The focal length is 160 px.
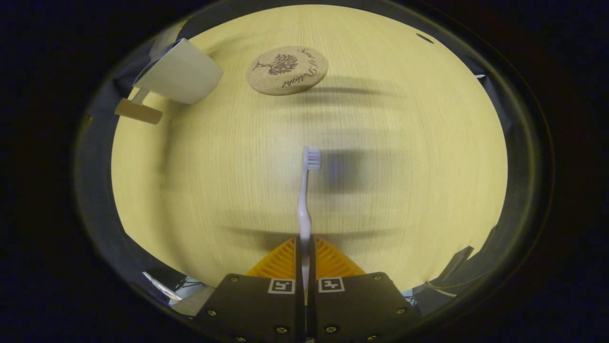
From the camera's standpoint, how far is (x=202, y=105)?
16.0cm

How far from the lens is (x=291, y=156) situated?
0.157m

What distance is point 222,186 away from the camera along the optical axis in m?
0.170

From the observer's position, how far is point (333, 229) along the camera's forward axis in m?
0.163

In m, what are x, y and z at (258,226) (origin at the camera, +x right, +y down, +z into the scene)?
(-0.048, 0.052, 0.171)

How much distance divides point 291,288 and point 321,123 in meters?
0.161

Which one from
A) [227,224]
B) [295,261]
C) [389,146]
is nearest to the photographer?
[295,261]

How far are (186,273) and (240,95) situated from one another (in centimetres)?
39.5

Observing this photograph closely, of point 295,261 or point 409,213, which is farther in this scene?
point 409,213

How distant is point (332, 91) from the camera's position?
0.142 meters

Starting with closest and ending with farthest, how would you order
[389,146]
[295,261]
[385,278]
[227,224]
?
[385,278]
[295,261]
[389,146]
[227,224]

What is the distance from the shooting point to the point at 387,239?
15.8cm

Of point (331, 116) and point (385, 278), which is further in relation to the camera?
point (331, 116)

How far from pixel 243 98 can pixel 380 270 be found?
31.1 cm

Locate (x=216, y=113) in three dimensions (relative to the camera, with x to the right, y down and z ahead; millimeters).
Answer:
(-106, -106, 159)

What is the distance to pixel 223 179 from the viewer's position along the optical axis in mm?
169

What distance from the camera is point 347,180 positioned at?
0.507 feet

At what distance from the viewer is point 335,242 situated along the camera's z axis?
0.165 metres

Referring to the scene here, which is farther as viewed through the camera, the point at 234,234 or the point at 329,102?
the point at 234,234

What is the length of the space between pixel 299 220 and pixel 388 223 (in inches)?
4.09

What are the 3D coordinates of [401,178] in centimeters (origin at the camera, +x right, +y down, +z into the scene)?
(11.2, -1.0, 14.7)

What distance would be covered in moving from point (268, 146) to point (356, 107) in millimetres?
106

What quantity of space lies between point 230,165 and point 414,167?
0.211m
